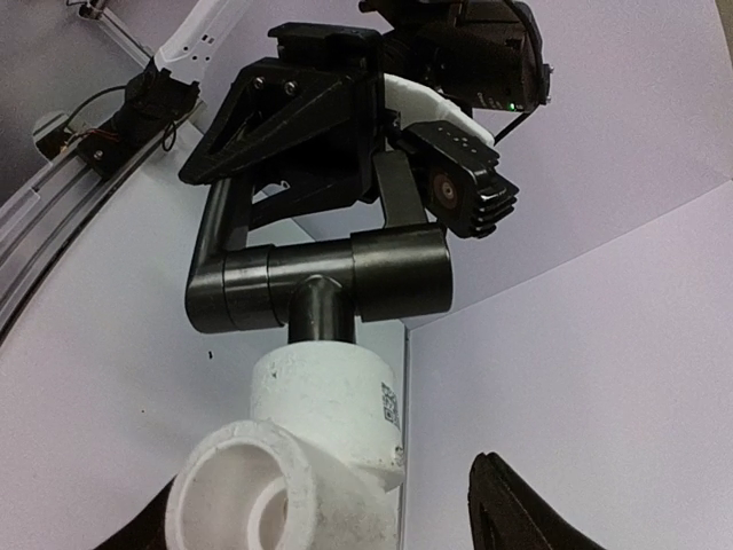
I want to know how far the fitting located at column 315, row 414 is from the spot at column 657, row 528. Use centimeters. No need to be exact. 68cm
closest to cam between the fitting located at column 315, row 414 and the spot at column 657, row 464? the fitting located at column 315, row 414
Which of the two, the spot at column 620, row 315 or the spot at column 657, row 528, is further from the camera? the spot at column 620, row 315
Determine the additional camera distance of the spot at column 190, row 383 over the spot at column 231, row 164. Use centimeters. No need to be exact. 32cm
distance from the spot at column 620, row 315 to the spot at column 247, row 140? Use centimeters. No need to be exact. 79cm
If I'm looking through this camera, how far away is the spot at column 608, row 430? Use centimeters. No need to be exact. 57cm
